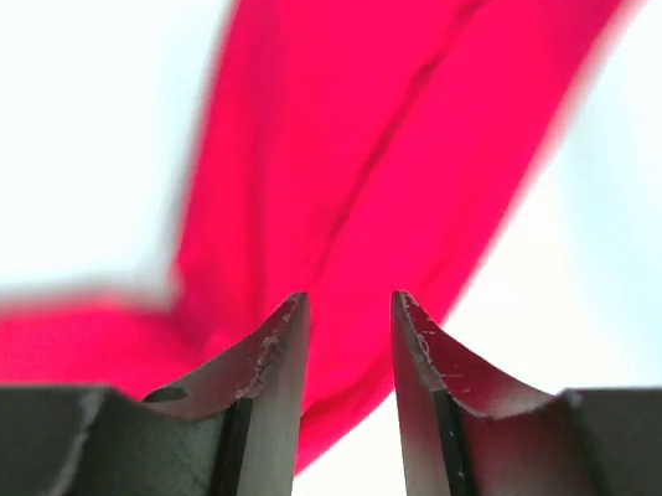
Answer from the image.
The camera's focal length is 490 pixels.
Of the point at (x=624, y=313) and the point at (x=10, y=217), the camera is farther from the point at (x=624, y=313).
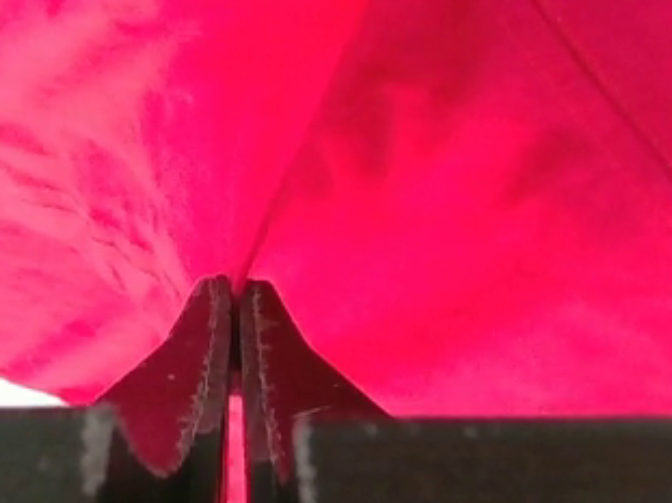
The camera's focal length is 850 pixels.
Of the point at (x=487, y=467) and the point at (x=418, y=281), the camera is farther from the point at (x=418, y=281).
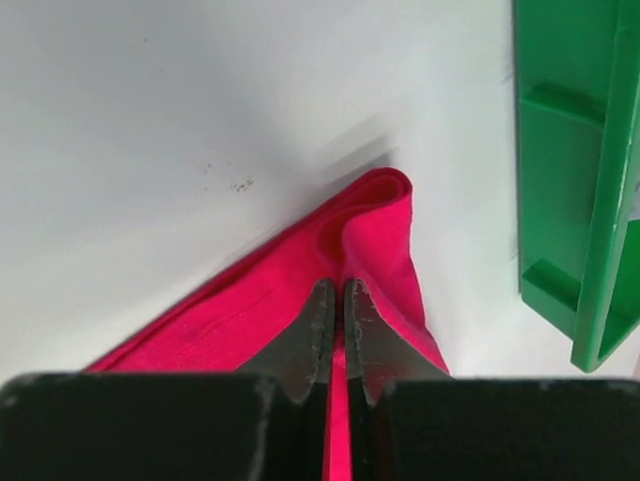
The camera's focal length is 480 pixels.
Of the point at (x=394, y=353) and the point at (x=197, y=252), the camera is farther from the point at (x=197, y=252).
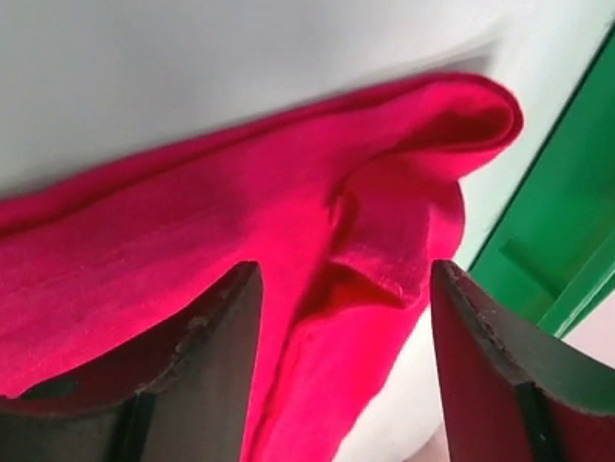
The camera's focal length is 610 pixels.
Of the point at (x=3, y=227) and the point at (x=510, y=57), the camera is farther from the point at (x=510, y=57).
